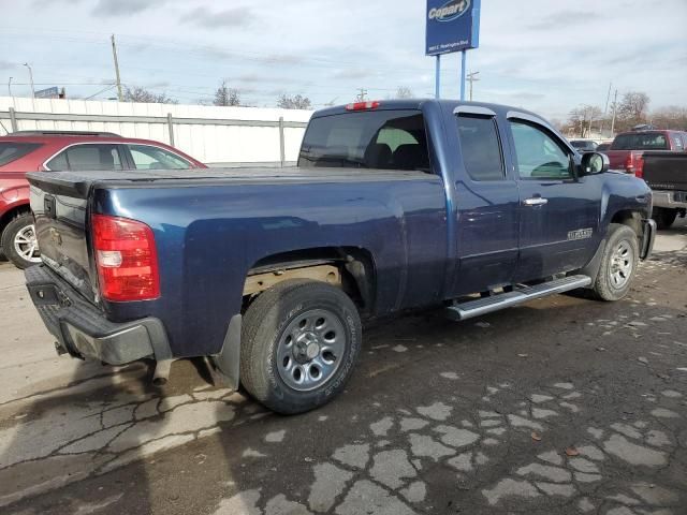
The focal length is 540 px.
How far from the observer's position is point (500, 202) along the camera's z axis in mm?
4125

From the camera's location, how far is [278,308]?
311 cm

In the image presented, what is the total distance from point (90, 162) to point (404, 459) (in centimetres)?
624

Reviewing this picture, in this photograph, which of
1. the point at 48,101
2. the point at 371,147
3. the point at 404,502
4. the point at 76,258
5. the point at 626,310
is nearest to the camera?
the point at 404,502

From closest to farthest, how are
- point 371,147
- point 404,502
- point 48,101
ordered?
point 404,502, point 371,147, point 48,101

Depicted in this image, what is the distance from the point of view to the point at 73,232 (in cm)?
303

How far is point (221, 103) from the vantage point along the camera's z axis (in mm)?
61906

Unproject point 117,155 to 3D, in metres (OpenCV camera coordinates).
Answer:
(-3.11, -1.41, 7.40)

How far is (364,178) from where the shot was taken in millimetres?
3438

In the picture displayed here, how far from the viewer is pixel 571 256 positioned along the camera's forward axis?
5008 millimetres

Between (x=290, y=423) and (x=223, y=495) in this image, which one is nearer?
(x=223, y=495)

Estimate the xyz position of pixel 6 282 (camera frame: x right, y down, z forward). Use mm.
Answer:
(-4095, 307, 6539)

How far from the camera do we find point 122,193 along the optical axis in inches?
101

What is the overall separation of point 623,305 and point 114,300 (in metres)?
5.17

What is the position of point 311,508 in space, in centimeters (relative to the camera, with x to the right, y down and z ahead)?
(-15, 116, 248)

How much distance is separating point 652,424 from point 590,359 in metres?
1.03

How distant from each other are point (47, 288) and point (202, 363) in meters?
1.23

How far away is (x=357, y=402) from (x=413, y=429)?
1.55 feet

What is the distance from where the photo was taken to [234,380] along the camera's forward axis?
306 cm

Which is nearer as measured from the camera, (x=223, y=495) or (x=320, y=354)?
(x=223, y=495)

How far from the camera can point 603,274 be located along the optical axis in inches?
218

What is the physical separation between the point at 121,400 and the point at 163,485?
1.06 m

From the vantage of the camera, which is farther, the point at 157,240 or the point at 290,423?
the point at 290,423
